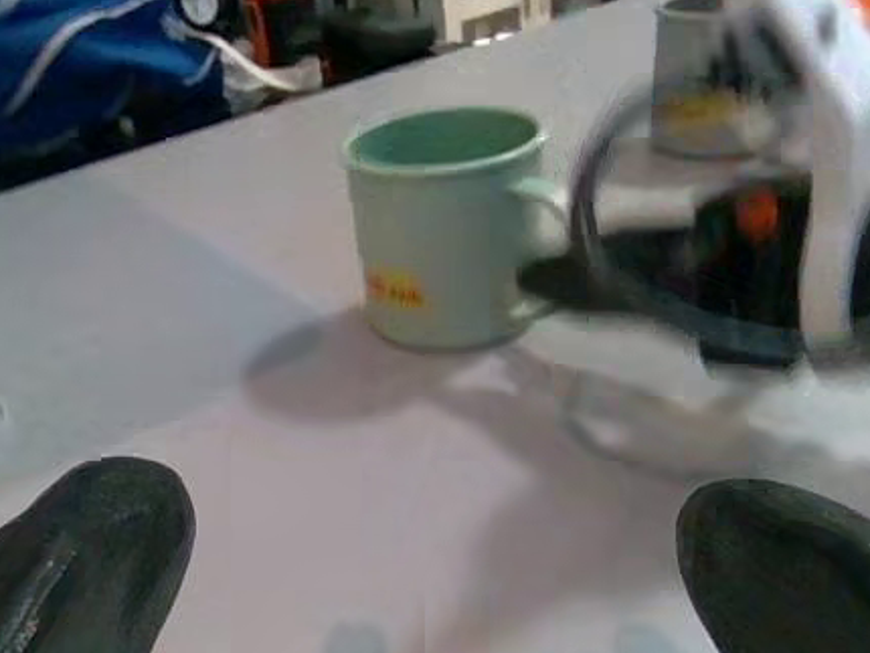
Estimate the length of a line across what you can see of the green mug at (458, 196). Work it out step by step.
Actual size: about 10.4 cm
Edges: (446, 111), (479, 347)
Size in pixels = sqrt((479 - 446)^2 + (347 - 111)^2) = 238 px
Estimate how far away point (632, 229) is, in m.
0.267
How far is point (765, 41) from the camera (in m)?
0.207
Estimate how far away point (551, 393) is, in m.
0.307
